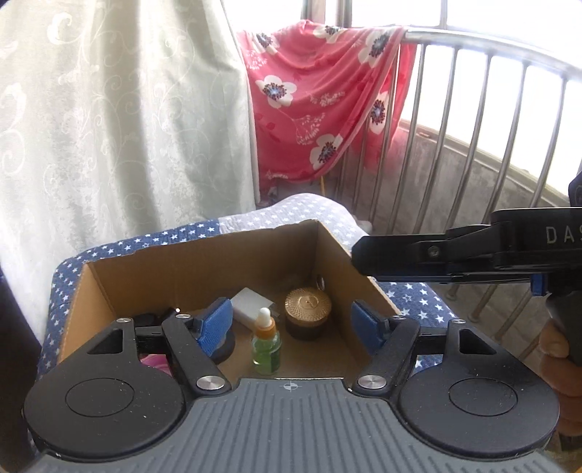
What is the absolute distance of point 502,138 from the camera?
0.67 m

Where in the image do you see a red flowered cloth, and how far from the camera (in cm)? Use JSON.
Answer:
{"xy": [320, 102], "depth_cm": 115.5}

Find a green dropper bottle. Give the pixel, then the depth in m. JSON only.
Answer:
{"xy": [266, 348], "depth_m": 0.229}

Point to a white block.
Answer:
(251,308)

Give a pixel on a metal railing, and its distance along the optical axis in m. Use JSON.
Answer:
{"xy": [477, 131], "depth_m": 0.741}

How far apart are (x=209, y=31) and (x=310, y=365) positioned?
104.5 centimetres

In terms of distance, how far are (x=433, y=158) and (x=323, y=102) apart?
55.4 cm

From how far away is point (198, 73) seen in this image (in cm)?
80.0

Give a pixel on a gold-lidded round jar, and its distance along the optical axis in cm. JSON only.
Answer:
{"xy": [307, 316], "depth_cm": 28.8}

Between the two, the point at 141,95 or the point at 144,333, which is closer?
the point at 144,333

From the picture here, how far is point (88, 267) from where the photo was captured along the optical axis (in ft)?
0.81

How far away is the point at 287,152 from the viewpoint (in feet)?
4.31

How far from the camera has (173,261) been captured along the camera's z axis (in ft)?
0.93

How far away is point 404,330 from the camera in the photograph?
88 mm

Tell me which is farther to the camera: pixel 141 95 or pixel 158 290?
pixel 141 95

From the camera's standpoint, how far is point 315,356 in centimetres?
27.5

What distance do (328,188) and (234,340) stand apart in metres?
1.25

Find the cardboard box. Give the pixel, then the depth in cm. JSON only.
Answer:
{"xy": [204, 266], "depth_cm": 30.2}

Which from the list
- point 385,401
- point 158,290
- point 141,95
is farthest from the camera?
point 141,95

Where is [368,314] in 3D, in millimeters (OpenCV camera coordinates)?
(32, 32, 111)

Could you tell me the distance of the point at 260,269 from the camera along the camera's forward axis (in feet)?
1.10

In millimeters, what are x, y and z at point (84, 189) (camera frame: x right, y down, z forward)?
(-417, -103, 423)

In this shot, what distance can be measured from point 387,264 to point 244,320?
21.2 cm
